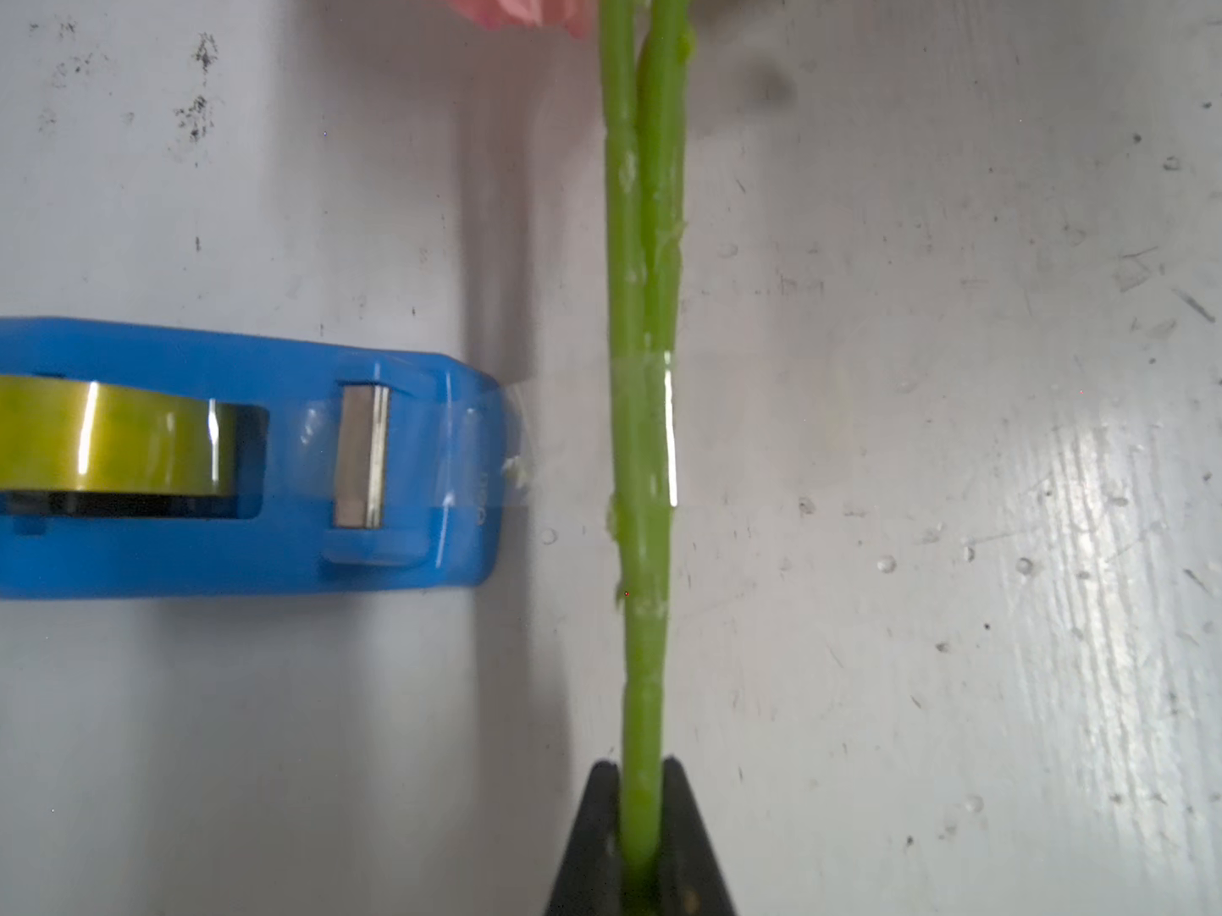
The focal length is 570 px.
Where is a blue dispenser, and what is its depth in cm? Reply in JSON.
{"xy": [174, 457], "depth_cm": 11.0}
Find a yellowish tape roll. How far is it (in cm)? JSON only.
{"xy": [79, 439], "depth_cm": 10.0}
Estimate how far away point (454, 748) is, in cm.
14.1
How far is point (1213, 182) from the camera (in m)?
0.13
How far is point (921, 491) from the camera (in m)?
0.13
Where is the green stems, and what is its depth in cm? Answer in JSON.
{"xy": [641, 579], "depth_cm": 7.3}
